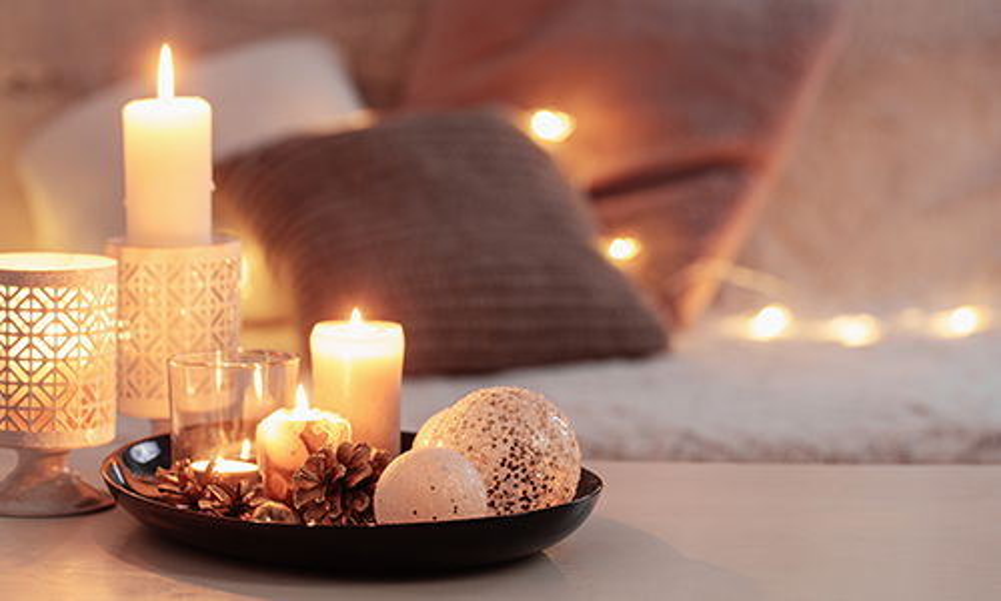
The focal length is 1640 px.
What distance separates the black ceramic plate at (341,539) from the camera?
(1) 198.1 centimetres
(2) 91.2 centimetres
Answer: 2
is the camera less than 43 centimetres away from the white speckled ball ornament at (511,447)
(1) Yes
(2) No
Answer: 2
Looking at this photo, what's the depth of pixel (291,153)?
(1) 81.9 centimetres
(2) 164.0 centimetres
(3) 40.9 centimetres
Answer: 2
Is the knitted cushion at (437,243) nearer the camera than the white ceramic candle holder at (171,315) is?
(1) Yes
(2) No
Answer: 2
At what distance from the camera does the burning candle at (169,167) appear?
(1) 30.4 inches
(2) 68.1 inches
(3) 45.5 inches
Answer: 3
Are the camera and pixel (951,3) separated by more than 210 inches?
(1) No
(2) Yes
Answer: 1
